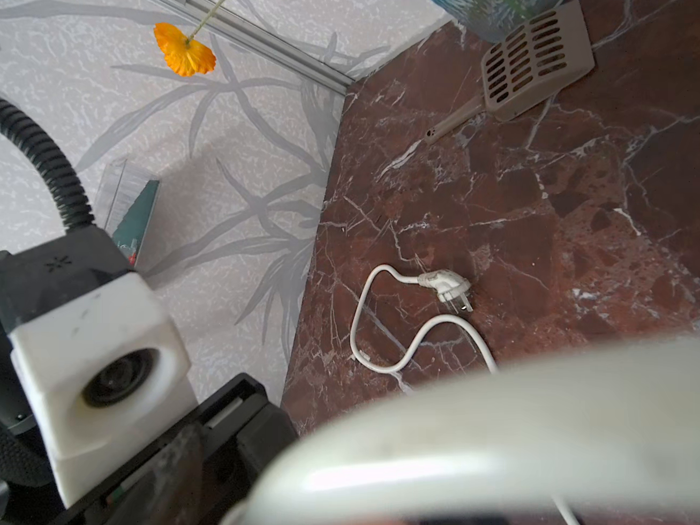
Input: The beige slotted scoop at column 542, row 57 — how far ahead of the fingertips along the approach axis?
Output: Moving straight along its axis, the tool tip reaches the level of the beige slotted scoop at column 542, row 57 after 32.9 cm.
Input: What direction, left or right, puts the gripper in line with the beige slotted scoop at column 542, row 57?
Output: The lateral correction needed for the beige slotted scoop at column 542, row 57 is to the right.
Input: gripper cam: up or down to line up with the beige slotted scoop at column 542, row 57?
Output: Per the wrist feed, pointing the jaws at the beige slotted scoop at column 542, row 57 needs a move up.
